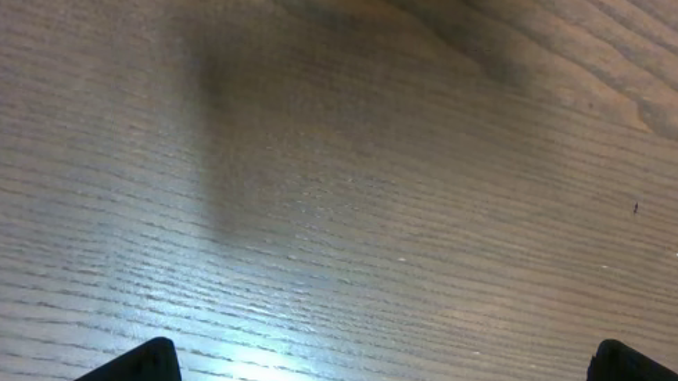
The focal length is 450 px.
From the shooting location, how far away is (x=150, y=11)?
0.169 meters

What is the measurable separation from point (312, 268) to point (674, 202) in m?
0.179

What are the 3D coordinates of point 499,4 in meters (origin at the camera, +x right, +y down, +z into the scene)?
(0.068, -0.078, 0.185)

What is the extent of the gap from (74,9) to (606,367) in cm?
19.3

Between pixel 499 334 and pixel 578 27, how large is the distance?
0.468 feet

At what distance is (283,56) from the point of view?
0.177 meters

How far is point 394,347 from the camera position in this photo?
7.61 inches

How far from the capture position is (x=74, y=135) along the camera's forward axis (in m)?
0.170

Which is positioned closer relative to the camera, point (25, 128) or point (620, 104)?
point (25, 128)

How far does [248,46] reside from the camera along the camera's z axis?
0.175m

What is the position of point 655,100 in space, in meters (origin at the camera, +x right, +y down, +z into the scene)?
(0.149, -0.043, 0.199)

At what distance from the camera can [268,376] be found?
0.187 m

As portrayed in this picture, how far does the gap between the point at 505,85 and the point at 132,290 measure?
172 millimetres

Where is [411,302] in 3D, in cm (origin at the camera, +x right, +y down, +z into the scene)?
(3.2, 4.9, 19.3)

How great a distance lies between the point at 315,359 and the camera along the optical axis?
0.621 feet

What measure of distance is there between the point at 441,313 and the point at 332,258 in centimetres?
5.6

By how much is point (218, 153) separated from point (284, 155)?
0.082ft

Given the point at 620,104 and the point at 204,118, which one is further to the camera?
the point at 620,104

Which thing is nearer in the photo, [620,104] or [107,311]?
[107,311]

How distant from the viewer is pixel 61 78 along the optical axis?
16.8cm

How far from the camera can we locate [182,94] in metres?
0.173
